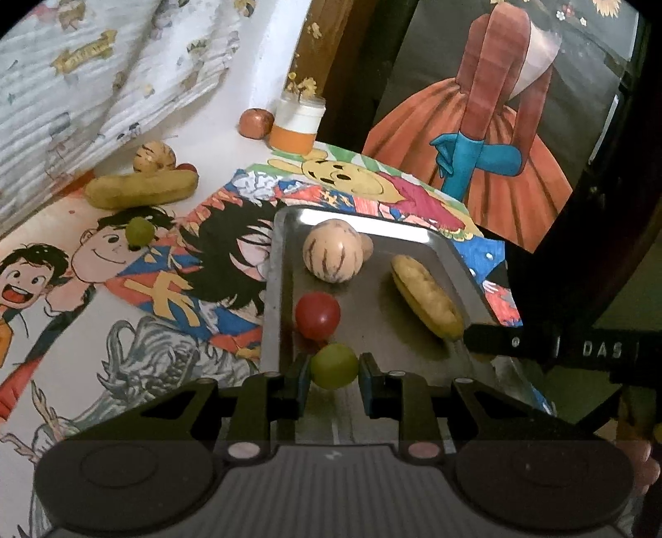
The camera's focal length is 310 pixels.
Between the orange-and-white jar at (298, 124) and the small striped melon at (153, 157), the one closer to the camera is the small striped melon.
Point (250, 428) and the striped round melon at (333, 257) are 0.17 m apart.
The depth at the striped round melon at (333, 257) is 0.23 m.
From the camera, the brown fruit at (257, 123) is more distant than the green grape at (140, 232) by 0.27 m.
The red fruit at (186, 167) and the banana at (426, 296) are 0.28 m apart.
